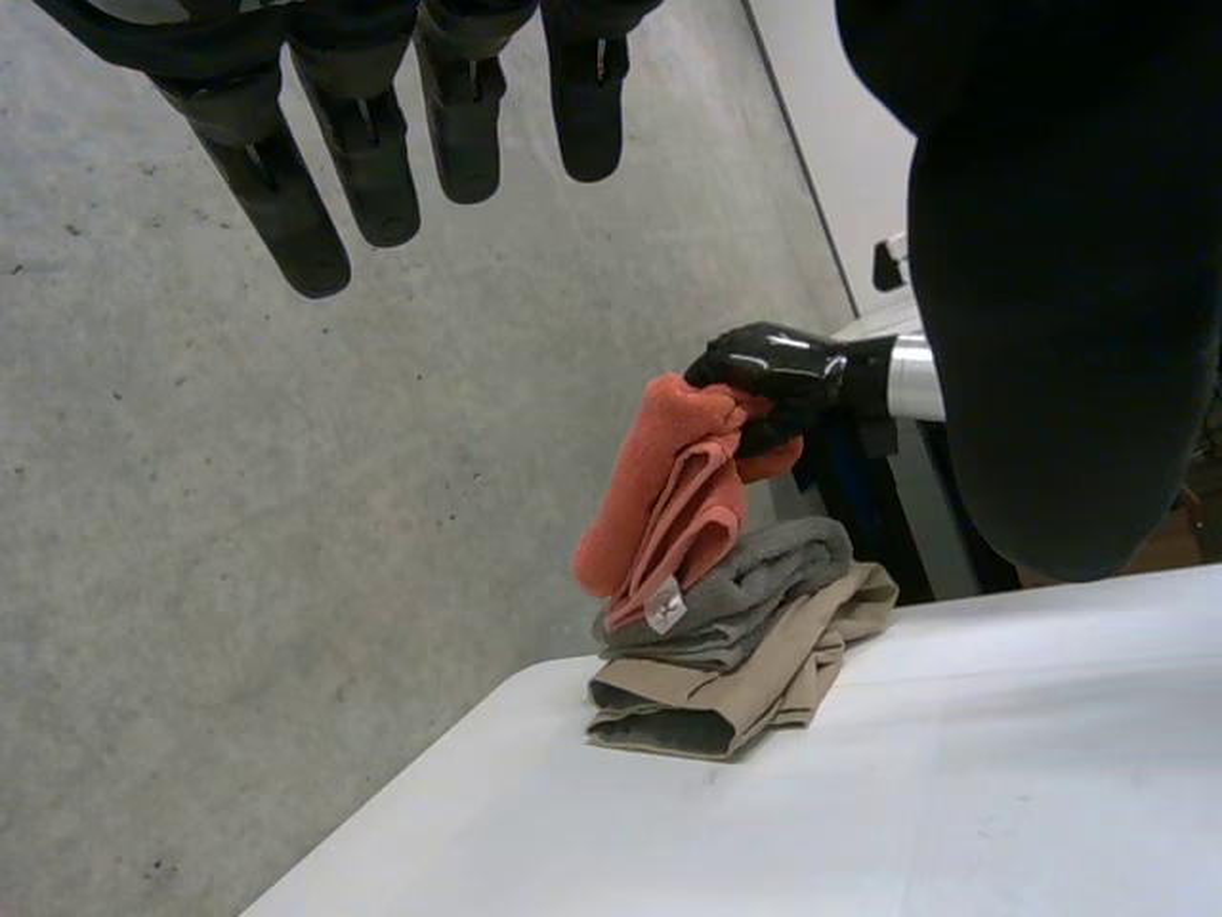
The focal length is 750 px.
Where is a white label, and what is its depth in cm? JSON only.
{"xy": [663, 606], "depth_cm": 58.7}
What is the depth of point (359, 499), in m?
0.827
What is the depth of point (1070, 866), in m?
0.352
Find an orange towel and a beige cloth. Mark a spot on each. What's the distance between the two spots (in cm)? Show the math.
Orange towel: at (673, 511), depth: about 56.3 cm
Beige cloth: at (663, 707), depth: about 62.4 cm
Difference in the image plane: about 16.8 cm
Depth difference = 62.4 - 56.3 = 6.1 cm
Total distance = sqrt(difference in the image plane^2 + depth difference^2) = sqrt(16.8^2 + 6.1^2) = 17.9 cm
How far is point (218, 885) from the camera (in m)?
0.620
